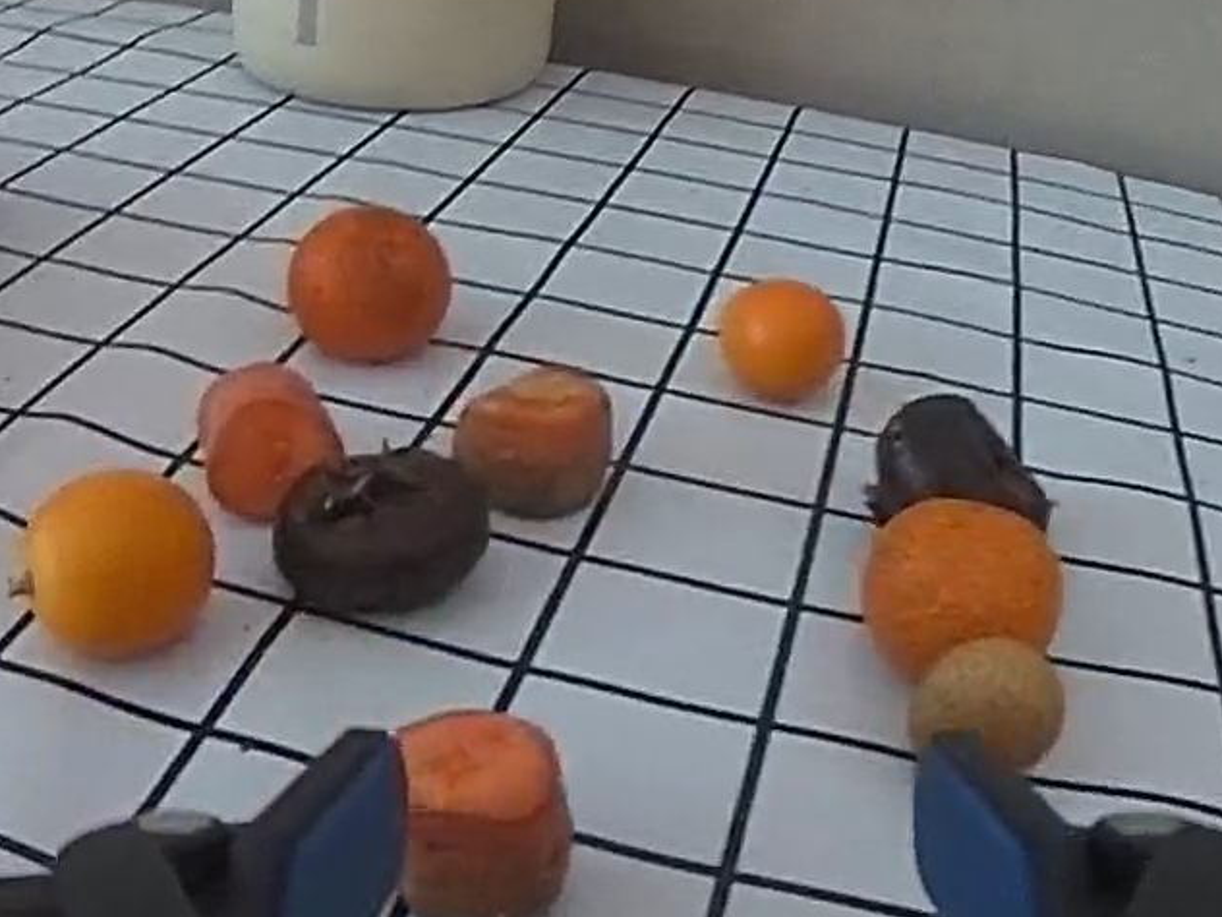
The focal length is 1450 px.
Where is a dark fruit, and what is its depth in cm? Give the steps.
Position in the image: (389, 534)
Opposite edges: (275, 553), (488, 514)
Apparent size = √((488 - 275)² + (553 - 514)²) = 217 px
Physical size ≈ 4.2 cm
Depth = focal length × physical size / apparent size = 1450 × 4.2 / 217 = 28.1 cm
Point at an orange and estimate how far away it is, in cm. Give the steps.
Position in the image: (958, 569)
Opposite edges: (860, 603), (1056, 558)
Apparent size = √((1056 - 860)² + (603 - 558)²) = 201 px
Physical size ≈ 3.8 cm
Depth = focal length × physical size / apparent size = 1450 × 3.8 / 201 = 27.4 cm
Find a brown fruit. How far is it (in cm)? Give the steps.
Position in the image: (528, 438)
Opposite edges: (453, 442), (611, 442)
Apparent size = 611 - 453 = 158 px
Physical size ≈ 3.4 cm
Depth = focal length × physical size / apparent size = 1450 × 3.4 / 158 = 31.2 cm
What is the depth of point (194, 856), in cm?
8.9
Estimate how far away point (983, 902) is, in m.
0.10
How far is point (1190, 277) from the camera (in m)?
0.49
